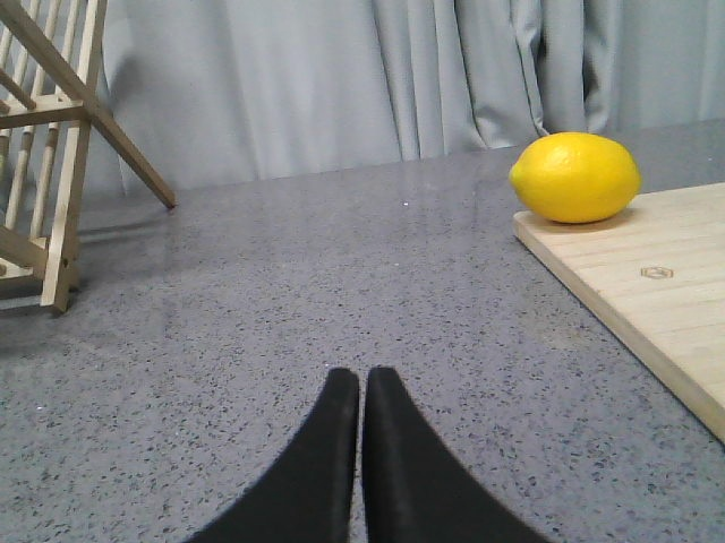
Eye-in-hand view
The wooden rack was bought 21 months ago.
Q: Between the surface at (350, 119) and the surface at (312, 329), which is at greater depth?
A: the surface at (350, 119)
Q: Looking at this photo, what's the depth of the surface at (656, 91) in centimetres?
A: 77.1 cm
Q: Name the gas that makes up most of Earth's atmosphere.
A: Nitrogen
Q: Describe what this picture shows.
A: A speckled grey surface holds a wooden rack on the left and a yellow lemon-shaped object on a light wooden board on the right, with a pale curtain behind and dark gripper tips at the bottom.
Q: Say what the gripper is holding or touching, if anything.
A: The gripper isn't holding anything.
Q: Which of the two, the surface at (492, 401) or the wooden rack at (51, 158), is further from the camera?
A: the wooden rack at (51, 158)
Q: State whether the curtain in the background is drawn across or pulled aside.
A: Drawn across
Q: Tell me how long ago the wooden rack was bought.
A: 21 months ago
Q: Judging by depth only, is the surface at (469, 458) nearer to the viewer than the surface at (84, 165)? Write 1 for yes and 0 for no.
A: 1
